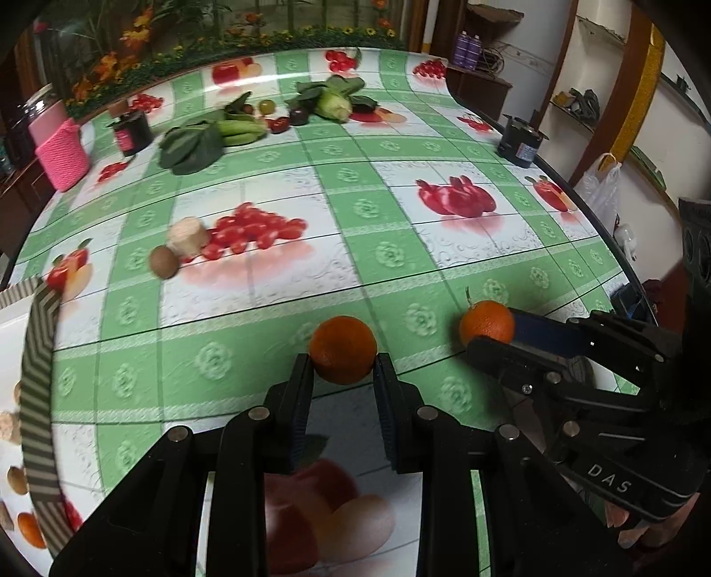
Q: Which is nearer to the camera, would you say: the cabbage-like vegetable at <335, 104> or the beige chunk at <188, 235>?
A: the beige chunk
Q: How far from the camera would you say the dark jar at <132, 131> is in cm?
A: about 25.0cm
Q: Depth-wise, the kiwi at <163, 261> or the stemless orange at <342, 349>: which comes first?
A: the stemless orange
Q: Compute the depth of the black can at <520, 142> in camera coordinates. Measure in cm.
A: about 27.6cm
